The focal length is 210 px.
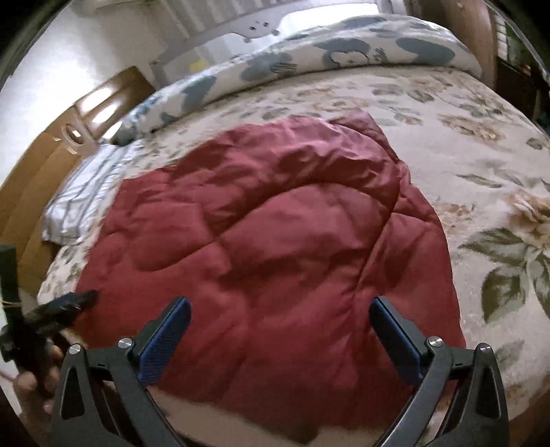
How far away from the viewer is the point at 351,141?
0.587 ft

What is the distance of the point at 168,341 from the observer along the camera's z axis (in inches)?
3.16

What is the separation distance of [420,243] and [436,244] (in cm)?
1.3

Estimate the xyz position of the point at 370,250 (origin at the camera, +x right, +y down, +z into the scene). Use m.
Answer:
(0.056, 0.010, 0.121)

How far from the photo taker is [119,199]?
0.891ft

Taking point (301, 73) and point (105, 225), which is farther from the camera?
point (301, 73)

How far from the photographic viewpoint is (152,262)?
0.508 feet

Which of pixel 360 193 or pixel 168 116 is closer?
pixel 360 193

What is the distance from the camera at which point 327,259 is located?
12.2cm

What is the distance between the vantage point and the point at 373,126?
7.61 inches

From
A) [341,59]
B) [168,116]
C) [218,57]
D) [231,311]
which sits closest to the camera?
[231,311]

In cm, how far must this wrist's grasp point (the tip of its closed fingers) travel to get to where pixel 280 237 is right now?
3.5

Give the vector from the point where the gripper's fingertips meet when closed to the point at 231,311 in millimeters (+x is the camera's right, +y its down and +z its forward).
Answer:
(-29, 10, -10)

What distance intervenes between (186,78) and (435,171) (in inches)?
47.18

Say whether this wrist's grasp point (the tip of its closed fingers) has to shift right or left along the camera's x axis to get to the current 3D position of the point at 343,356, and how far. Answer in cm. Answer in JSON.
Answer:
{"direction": "right", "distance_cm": 3.4}

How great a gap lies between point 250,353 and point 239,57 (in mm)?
1089

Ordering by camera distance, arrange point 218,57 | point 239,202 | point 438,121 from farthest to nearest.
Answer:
point 218,57
point 438,121
point 239,202

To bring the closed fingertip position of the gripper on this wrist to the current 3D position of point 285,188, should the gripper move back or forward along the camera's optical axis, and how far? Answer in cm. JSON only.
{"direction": "forward", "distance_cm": 3.0}

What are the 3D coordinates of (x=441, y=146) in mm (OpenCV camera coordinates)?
(263, -141, 243)

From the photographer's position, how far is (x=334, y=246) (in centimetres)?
12.5

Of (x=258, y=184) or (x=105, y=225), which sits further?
(x=105, y=225)

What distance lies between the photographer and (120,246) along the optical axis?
188 millimetres

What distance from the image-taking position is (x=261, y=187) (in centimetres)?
16.3

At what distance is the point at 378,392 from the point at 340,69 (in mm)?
865

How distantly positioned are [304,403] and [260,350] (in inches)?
1.58

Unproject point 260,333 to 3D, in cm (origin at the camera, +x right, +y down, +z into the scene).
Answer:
(-1.0, 5.6, 10.9)

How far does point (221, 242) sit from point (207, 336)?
0.065 metres
